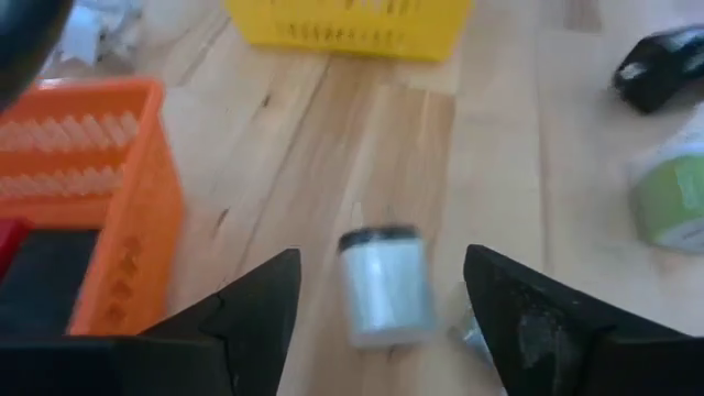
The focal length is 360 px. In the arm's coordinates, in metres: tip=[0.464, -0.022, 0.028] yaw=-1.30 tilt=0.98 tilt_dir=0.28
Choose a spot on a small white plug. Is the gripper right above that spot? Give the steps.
Small white plug: pixel (383, 283)
Where the gripper would land: (386, 269)
Offset right in the image ≈ -0.001 m
Offset up in the image ≈ -0.004 m
Image right, in the arm's axes = (cos(yaw), sin(yaw)) = (cos(-1.30), sin(-1.30)) = (0.267, -0.964)
Image up, in the arm's axes = (-sin(yaw), cos(yaw)) = (0.964, 0.267)
Move = offset right × image right + offset up × image up = -0.001 × (0.267, -0.964) + (-0.004) × (0.964, 0.267) = (-0.004, 0.000) m
New position = tip + move = (0.464, -0.022) + (-0.004, 0.000) = (0.460, -0.022) m
Distance to move = √((-0.004)² + 0.000²) = 0.004 m
Lined up (within 0.02 m)? 0.004 < 0.02, so yes
